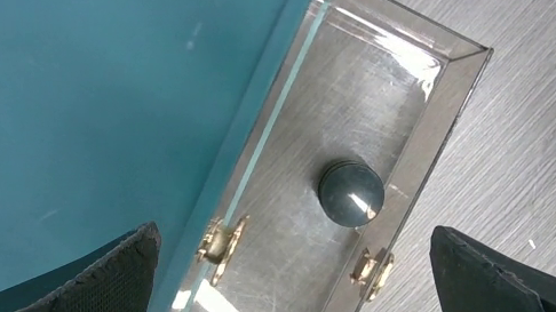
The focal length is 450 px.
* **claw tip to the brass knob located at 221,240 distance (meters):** 0.09
